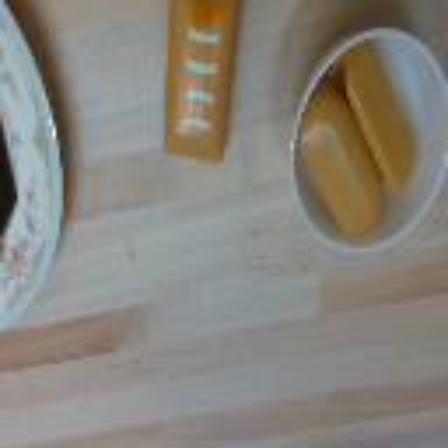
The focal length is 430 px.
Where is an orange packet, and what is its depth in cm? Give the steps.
Location: (201, 78)
Opposite edges: (166, 77), (232, 81)
Size in the image = √((232 - 166)² + (81 - 77)²) = 66 px
Physical size ≈ 4.6 cm
Distance from the camera = focal length · physical size / size in the image = 430 · 4.6 / 66 = 30.0 cm
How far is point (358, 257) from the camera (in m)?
0.364
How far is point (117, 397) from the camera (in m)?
0.410
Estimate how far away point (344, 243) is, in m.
0.318
